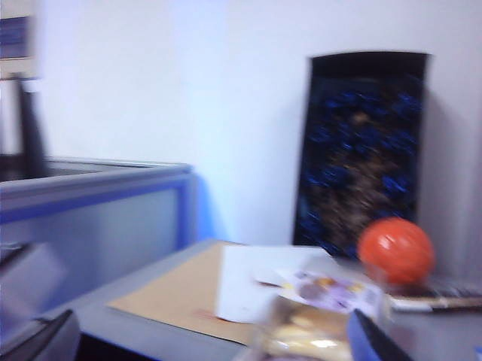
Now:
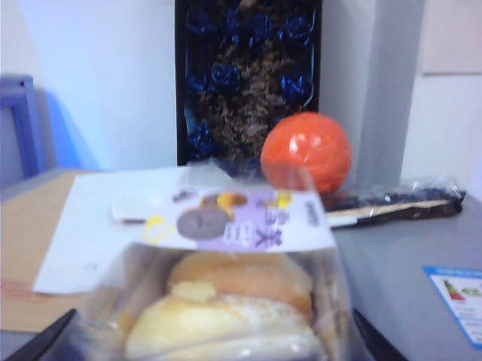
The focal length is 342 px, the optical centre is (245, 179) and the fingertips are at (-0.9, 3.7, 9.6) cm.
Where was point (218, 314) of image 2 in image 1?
[309, 333]
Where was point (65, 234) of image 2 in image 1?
[226, 286]
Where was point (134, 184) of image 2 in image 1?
[265, 258]
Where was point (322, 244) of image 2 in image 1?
[370, 314]
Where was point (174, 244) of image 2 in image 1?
[297, 300]
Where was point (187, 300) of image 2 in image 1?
[299, 326]
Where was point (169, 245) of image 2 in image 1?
[295, 300]
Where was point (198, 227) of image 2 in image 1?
[309, 294]
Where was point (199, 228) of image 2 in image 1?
[309, 294]
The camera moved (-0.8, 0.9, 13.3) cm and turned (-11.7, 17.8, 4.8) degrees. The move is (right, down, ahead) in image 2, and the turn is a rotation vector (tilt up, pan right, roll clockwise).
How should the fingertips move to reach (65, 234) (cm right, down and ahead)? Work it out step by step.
Match in image 1: (226, 286)
Lens distortion: small
Without the rotation = (226, 286) rotated by (11.7, -17.8, -4.8) degrees = (124, 223)
Disparity in x = 124 - 65 = 59 px
Pixels from centre = 124 - 245 = -121 px
Depth = (focal length * move right - pixels from centre * move ahead) / disparity = (342 * (-0.8) - (-121) * 13.3) / 59 = (-273.6 - (-1609.3)) / 59 = 1335.7 / 59 = 22.6 cm
Right of the camera = (x - centre x) * depth / focal length = (65 - 245) * 22.6 / 342 = -11.9 cm
Down from the camera = (y - centre y) * depth / focal length = (234 - 179) * 22.6 / 342 = 3.6 cm
From the fingertips = (right, down, depth) - fingertips = (-11.9, 3.6, 22.6) - (-0.9, 3.7, 9.6) = (-11.0, -0.1, 13.0) cm
Between the fingers? no
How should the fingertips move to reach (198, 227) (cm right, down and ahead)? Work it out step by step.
Match in image 1: (309, 294)
Lens distortion: small, but the shift is too small to rely on once the turn is undone
Depth by eye ~ 10.9 cm
Right of the camera = (x - centre x) * depth / focal length = (198 - 245) * 10.9 / 342 = -1.5 cm
Down from the camera = (y - centre y) * depth / focal length = (227 - 179) * 10.9 / 342 = 1.5 cm
From the fingertips = (right, down, depth) - fingertips = (-1.5, 1.5, 10.9) - (-0.9, 3.7, 9.6) = (-0.6, -2.2, 1.3) cm
Between the fingers? no
